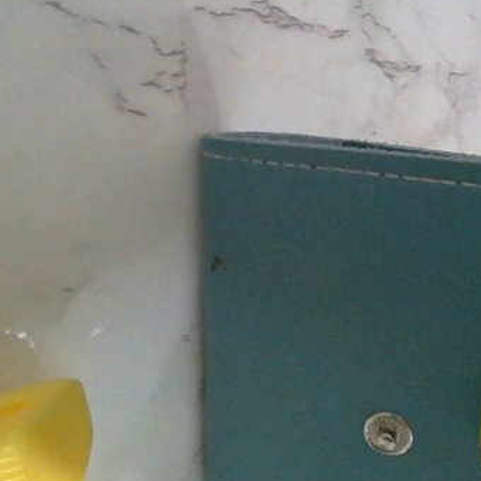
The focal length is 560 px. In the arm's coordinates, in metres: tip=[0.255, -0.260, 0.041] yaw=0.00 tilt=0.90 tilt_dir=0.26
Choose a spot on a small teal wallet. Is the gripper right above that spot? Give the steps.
Small teal wallet: at (382, 341)
Going straight down, the gripper lands at: (170, 350)
Error right in the picture ≈ 0.016 m
Error up in the picture ≈ 0.010 m
Picture right, in the arm's axes = (cos(yaw), sin(yaw)) = (cos(0.00), sin(0.00)) = (1.000, 0.000)
Picture up, in the arm's axes = (-sin(yaw), cos(yaw)) = (0.000, 1.000)
Move = error right · picture right + error up · picture up = 0.016 · (1.000, 0.000) + 0.010 · (0.000, 1.000) = (0.016, 0.010) m
New position = tip + move = (0.255, -0.260) + (0.016, 0.010) = (0.271, -0.250) m
Distance to move = √(0.016² + 0.010²) = 0.019 m
Lined up (within 0.02 m)? 0.019 < 0.02, so yes
